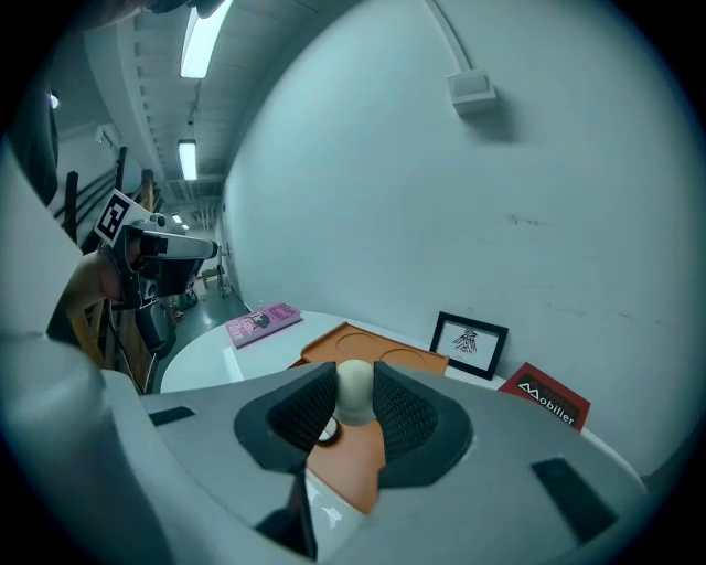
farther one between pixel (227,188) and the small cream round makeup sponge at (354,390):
pixel (227,188)
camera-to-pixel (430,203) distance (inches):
12.9
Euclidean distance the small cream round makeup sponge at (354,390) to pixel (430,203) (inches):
14.7
